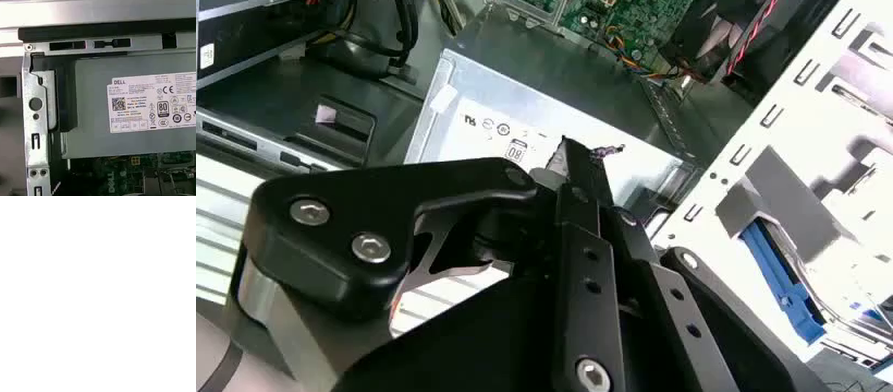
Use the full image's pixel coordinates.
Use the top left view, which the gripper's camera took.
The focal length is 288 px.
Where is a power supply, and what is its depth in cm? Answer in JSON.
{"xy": [147, 106], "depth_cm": 22.3}
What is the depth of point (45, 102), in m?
0.21
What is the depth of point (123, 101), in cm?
22.2
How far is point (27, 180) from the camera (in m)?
0.20
